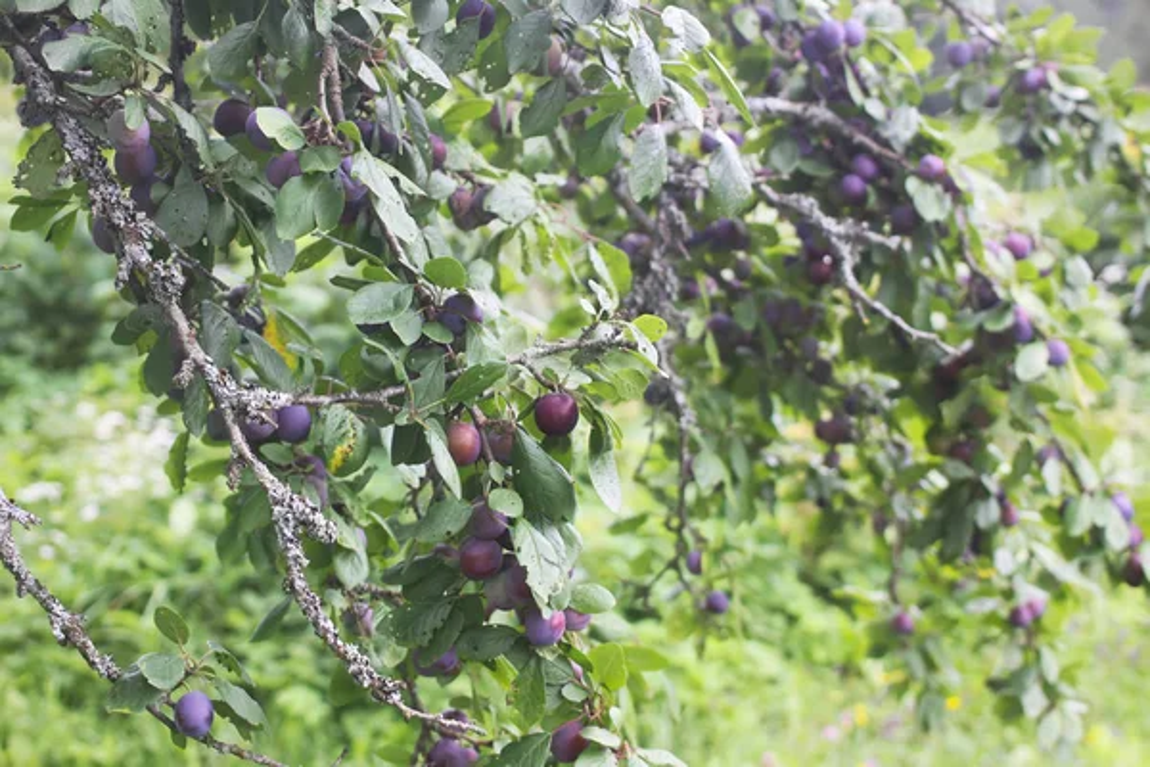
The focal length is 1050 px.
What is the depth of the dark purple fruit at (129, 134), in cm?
78.6
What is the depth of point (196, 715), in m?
0.771
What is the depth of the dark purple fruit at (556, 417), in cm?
73.0
